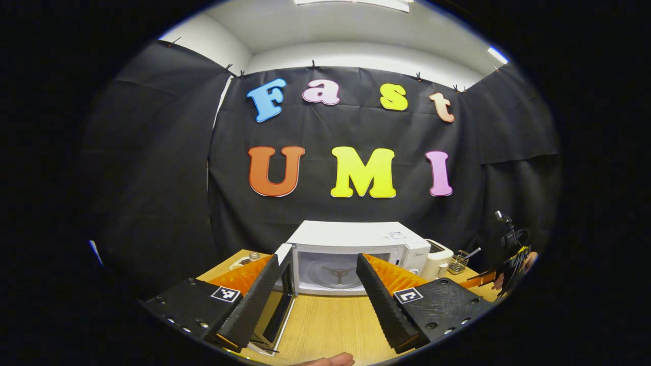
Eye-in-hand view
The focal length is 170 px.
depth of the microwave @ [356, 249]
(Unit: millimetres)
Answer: 377
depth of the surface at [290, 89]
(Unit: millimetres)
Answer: 827
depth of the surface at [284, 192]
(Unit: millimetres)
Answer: 797
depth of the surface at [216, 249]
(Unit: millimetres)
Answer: 731
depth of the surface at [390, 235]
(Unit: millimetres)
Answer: 454
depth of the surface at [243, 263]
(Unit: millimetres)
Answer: 546
